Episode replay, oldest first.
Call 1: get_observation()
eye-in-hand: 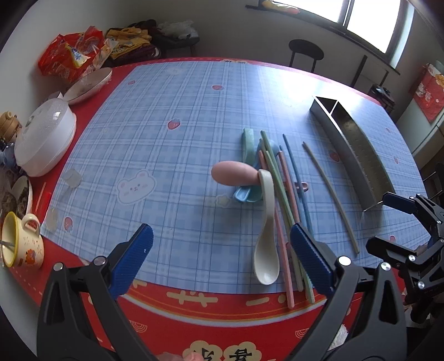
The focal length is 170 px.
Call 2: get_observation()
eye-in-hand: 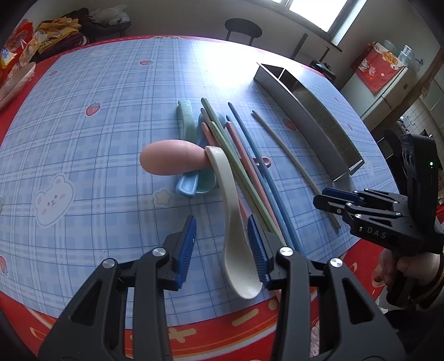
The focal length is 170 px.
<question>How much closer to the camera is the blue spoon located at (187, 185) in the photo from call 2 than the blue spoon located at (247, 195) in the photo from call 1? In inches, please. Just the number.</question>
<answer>2.9</answer>
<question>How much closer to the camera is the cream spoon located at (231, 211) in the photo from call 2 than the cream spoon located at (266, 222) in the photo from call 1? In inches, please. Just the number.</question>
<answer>2.1</answer>
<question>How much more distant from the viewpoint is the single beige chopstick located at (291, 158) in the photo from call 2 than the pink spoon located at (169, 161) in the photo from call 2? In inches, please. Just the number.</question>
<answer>3.7</answer>
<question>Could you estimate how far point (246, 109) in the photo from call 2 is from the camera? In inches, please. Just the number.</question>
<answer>10.4</answer>
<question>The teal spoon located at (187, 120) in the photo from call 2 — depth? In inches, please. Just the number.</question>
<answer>7.5</answer>
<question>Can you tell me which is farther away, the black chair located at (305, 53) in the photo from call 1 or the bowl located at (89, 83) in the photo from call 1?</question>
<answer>black chair</answer>
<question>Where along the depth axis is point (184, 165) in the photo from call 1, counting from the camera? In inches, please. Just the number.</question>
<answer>10.4</answer>
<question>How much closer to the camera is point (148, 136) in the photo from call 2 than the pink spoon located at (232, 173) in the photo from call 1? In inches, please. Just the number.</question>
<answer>1.2</answer>
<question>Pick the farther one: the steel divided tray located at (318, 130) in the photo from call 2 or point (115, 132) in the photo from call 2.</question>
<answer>steel divided tray located at (318, 130) in the photo from call 2</answer>
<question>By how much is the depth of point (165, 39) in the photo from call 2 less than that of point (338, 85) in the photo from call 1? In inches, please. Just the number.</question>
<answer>5.4</answer>
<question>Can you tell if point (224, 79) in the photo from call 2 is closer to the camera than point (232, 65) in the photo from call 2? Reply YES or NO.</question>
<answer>YES</answer>
